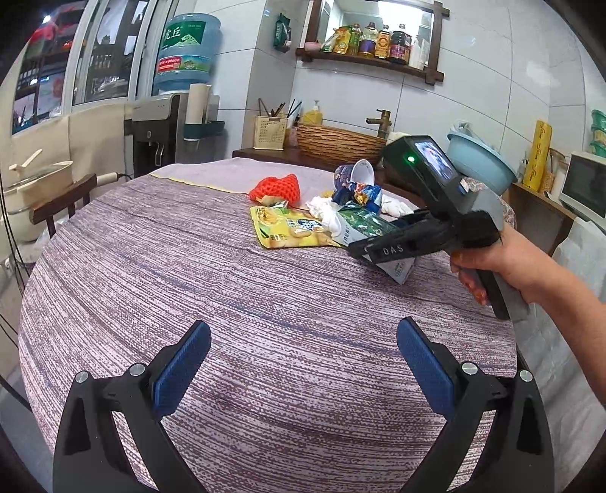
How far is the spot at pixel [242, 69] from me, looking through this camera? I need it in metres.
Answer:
about 0.765 m
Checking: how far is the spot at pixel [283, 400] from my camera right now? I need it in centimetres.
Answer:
about 13.1 cm
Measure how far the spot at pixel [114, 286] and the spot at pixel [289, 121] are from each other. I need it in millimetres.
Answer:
about 1220 mm
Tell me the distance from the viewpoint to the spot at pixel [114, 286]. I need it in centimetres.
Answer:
about 17.8 cm
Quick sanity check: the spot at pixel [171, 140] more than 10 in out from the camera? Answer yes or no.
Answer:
yes
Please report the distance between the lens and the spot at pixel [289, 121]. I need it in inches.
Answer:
about 44.4 in
